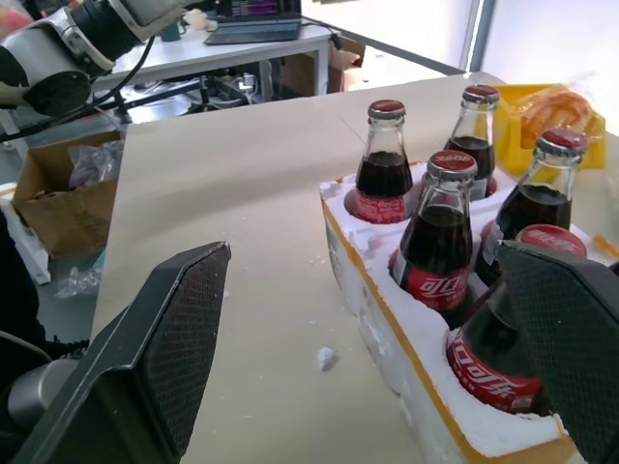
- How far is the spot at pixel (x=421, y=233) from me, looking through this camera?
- 23.9 cm
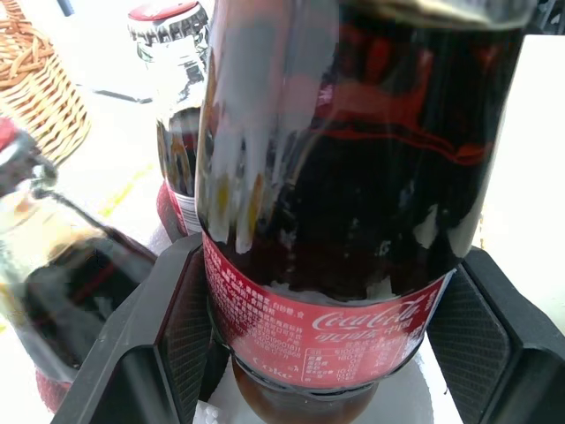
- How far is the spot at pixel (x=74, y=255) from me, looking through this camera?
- 9.1 cm
